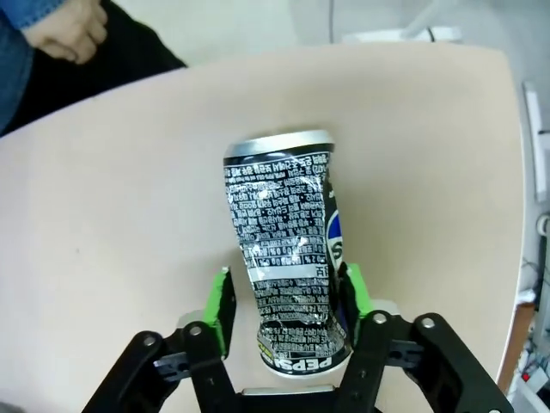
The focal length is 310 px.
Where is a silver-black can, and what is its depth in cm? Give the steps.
Position in the image: (279, 193)
Opposite edges: (244, 258), (341, 250)
Size in pixels = √((341 - 244)² + (258 - 250)²) = 97 px
Real size ≈ 4.2 cm
Distance from the camera = focal length · real size / size in pixels = 310 · 4.2 / 97 = 13.4 cm
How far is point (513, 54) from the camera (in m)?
0.883
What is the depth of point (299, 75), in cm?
15.3
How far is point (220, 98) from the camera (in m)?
0.156
